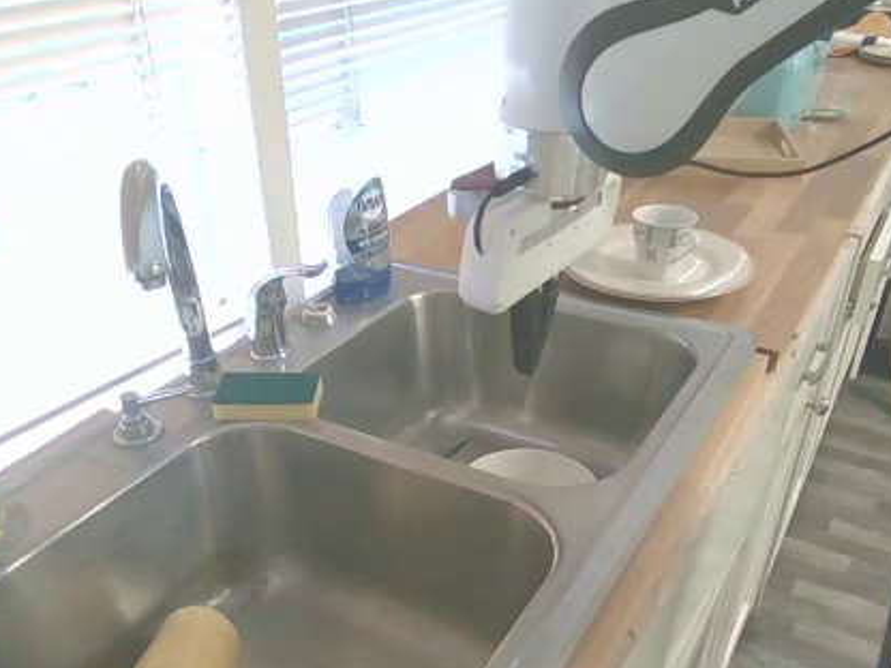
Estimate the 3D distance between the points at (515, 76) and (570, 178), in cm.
8.3
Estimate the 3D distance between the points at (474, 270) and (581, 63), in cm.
17.0
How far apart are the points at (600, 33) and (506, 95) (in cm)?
14.1
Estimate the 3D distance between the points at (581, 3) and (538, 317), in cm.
24.6
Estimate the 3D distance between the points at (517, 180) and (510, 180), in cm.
0.6
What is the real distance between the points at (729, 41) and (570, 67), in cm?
9.3
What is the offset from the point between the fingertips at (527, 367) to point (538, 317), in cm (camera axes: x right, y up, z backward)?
0.3, 3.8, 4.5
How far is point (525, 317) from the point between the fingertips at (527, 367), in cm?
6.0
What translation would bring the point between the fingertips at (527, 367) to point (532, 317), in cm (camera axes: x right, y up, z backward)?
-0.3, 3.8, 5.0
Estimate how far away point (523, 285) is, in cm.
65.5
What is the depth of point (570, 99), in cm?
51.5
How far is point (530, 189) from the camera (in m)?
0.63
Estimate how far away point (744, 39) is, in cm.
45.6
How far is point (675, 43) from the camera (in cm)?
46.5
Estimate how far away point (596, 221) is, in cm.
72.6
